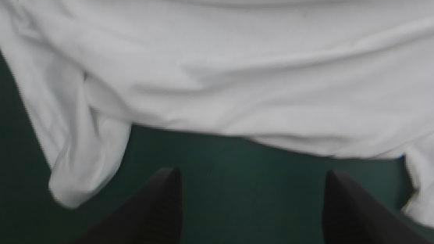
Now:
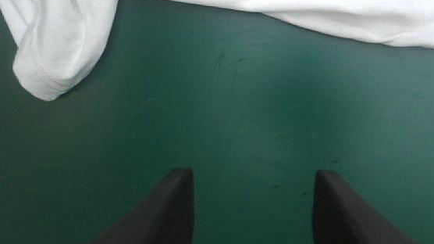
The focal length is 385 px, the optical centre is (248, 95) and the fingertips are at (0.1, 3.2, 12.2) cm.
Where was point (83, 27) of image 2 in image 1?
[103, 153]
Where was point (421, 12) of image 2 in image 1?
[353, 134]
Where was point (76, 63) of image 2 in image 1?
[97, 179]
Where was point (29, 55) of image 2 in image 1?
[62, 175]
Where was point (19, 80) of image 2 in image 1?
[53, 193]
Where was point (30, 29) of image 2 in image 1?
[62, 154]
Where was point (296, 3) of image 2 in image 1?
[263, 130]
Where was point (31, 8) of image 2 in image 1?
[63, 138]
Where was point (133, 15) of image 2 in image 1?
[141, 141]
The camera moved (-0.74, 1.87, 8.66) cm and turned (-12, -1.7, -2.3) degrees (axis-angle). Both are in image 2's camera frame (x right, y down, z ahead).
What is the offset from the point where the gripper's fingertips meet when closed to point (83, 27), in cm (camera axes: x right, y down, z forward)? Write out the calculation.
Same point in image 1: (103, 153)
Lens distortion: small
Without the rotation = (103, 153) rotated by (12, 1.7, 2.3) degrees = (116, 66)
Parallax in y = 66 − 27 = 39 px
Pixels from centre = 66 − 95 = -29 px
Depth = (focal length × move down − pixels from centre × move ahead) / parallax = (385 × 1.87 − (-29) × 8.66) / 39 = (719.95 − (-251.14)) / 39 = 971.09 / 39 = 24.9 cm
Right of the camera = (x − centre x) × depth / focal length = (83 − 248) × 24.9 / 385 = -10.7 cm
Down from the camera = (y − centre y) × depth / focal length = (27 − 95) × 24.9 / 385 = -4.4 cm
Offset = (right, down, depth) − fingertips = (-10.7, -4.4, 24.9) − (0.1, 3.2, 12.2) = (-10.8, -7.6, 12.7) cm
Between the fingers? no
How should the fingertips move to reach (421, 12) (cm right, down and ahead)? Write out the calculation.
Same point in image 1: (353, 134)
Lens distortion: small
Without the rotation = (353, 134) rotated by (12, 1.7, 2.3) degrees = (365, 58)
Parallax in x = 365 − 421 = -56 px
Pixels from centre = 365 − 248 = 117 px
Depth = (focal length × move right − pixels from centre × move ahead) / parallax = (385 × (-0.74) − 117 × 8.66) / (-56) = (-284.9 − 1013.22) / (-56) = -1298.12 / (-56) = 23.2 cm
Right of the camera ≈ 10.3 cm
Down from the camera ≈ -4.9 cm
Offset = (right, down, depth) − fingertips = (10.3, -4.9, 23.2) − (0.1, 3.2, 12.2) = (10.2, -8.1, 11.0) cm
Between the fingers? no
